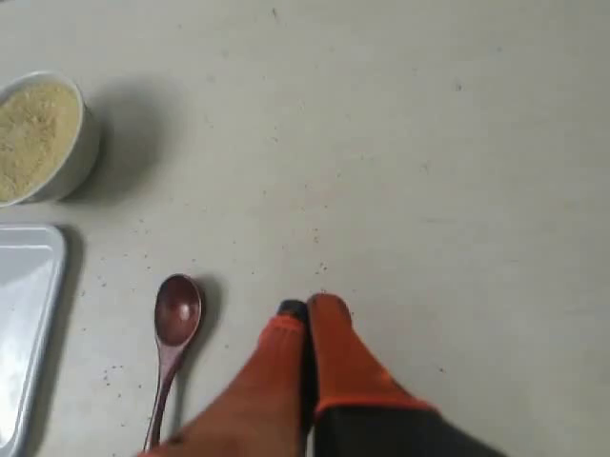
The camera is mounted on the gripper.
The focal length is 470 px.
Question: State the lateral offset of the tray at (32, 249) with respect to the gripper tips. Round it. Reply in plain English.
Answer: The arm's lateral step to align the jaws with the tray is 9 in left.

Question: What distance along the pointing axis separates the jaws from the bowl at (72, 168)? Round it. Reply in plain English.
Answer: For the fingertips to be even with the bowl, the arm must advance 10 in.

Question: How far are the fingers' ends from the spoon? Round it. Reply in plain English.
Answer: Distance from the fingertips to the spoon: 10 in.

Question: The gripper must shift which way to line up with the bowl, left or right? Reply in plain English.
Answer: The bowl is positioned to the gripper's left.

